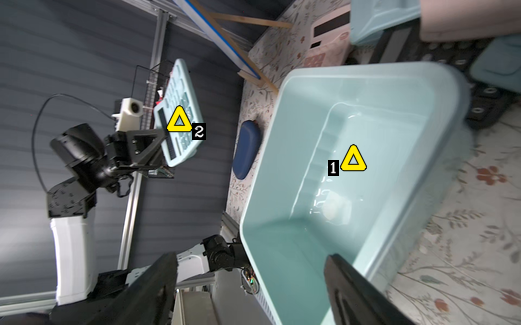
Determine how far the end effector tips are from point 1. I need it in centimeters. 28.5
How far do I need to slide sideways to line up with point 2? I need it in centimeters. left 11.7
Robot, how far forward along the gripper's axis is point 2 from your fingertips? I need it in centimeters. 22.1
